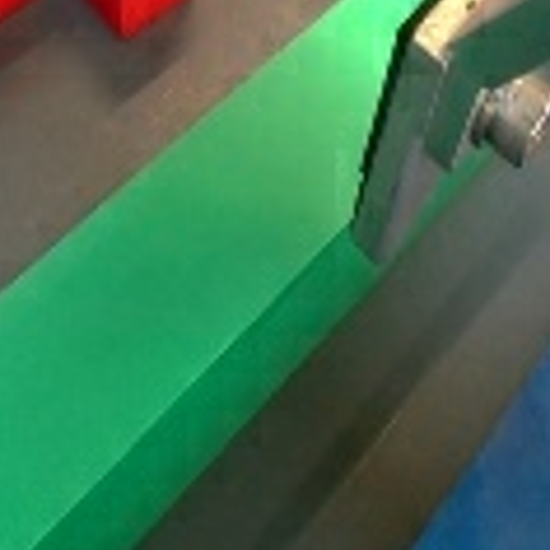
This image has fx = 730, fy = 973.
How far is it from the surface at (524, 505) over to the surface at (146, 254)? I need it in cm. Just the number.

7.8

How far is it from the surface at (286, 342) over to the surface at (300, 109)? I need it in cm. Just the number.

4.0

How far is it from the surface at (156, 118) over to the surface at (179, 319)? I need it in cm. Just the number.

8.2

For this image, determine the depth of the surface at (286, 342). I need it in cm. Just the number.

16.8

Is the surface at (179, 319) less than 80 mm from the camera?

no

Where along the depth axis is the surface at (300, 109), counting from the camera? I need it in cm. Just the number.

17.1

